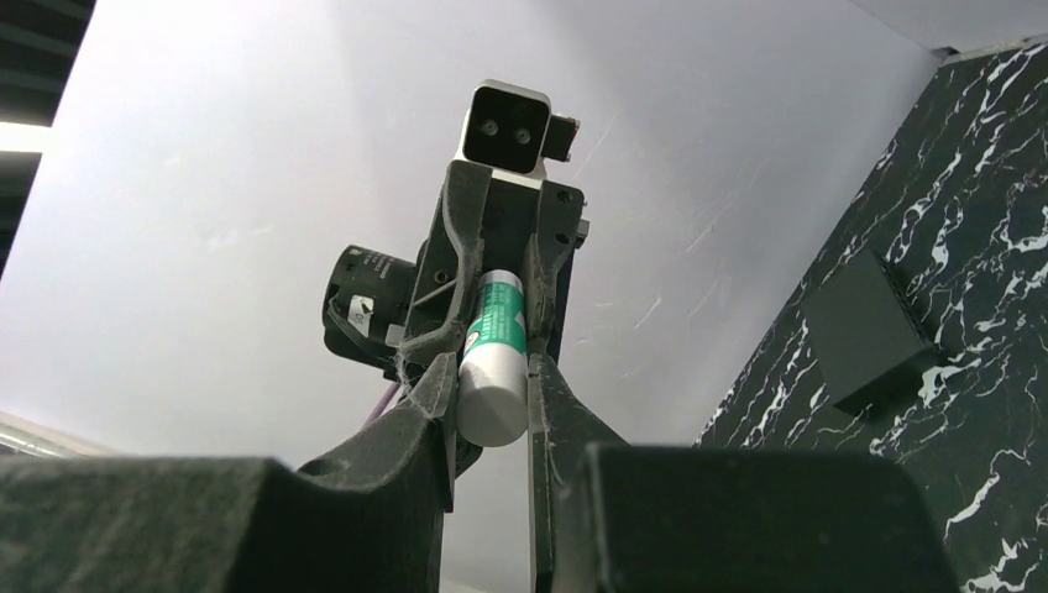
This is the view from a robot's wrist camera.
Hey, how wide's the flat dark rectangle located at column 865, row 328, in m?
0.097 m.
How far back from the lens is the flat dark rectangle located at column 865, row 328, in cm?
54.0 cm.
